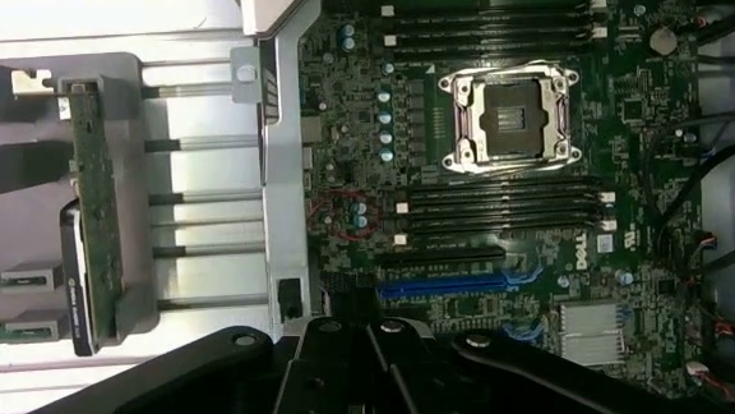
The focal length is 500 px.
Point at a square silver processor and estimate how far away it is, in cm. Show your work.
Pixel: (512, 110)
Edge pixels: (454, 120), (568, 114)
Span in the image = √((568 − 454)² + (120 − 114)²) = 114 px
True span ≈ 8.4 cm
Distance from the camera = focal length × true span ÷ span in the image = 500 × 8.4 ÷ 114 = 36.8 cm
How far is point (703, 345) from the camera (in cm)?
37.3
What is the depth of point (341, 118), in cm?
35.9
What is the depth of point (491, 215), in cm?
36.3
